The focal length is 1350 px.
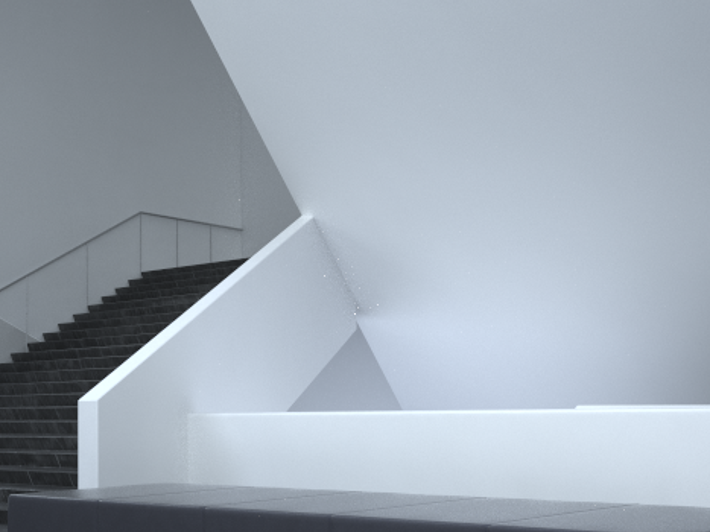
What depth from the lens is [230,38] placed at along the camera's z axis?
16.0 metres

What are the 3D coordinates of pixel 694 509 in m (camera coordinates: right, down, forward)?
(1.90, 1.36, 7.56)

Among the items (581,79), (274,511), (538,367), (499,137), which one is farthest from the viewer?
(538,367)

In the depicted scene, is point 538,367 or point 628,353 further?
point 538,367

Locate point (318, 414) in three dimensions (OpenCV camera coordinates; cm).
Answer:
(-36, 146, 1334)

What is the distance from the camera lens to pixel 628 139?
12945mm

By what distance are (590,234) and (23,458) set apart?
7.03 metres

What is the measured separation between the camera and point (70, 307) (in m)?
22.8

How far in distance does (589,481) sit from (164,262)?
15350 millimetres

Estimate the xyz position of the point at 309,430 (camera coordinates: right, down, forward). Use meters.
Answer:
(-0.45, 1.64, 13.40)

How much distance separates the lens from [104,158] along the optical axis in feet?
78.4

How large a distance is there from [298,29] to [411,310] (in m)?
5.46

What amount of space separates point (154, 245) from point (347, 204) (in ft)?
27.0

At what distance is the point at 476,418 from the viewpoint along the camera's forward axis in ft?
39.1

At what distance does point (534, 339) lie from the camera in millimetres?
17508

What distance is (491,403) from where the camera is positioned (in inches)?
787

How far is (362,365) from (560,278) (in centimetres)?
962

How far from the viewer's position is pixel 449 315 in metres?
18.5

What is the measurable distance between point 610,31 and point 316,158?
19.6ft

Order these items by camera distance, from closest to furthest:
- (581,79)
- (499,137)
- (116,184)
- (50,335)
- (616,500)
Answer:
(616,500), (581,79), (499,137), (50,335), (116,184)

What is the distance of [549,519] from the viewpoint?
284 inches

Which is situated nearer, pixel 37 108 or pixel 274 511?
pixel 274 511

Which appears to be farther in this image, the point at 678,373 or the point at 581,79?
the point at 678,373
